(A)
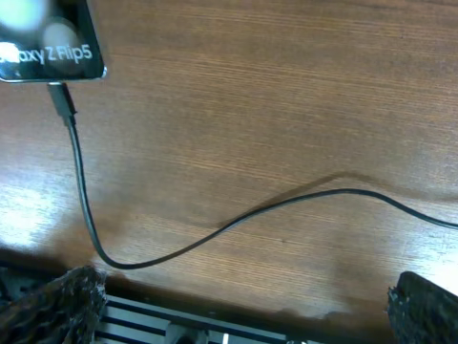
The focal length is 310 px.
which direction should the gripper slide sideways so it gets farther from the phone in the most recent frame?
Right.
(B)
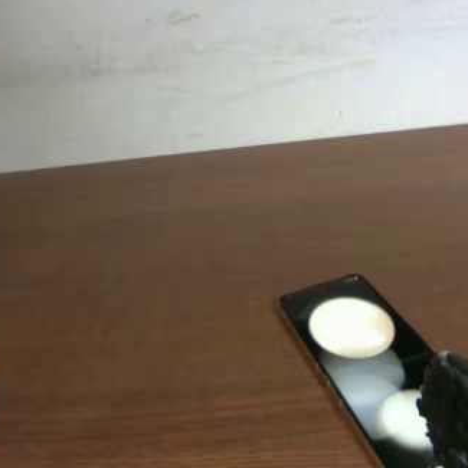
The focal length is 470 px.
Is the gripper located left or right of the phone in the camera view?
Left.
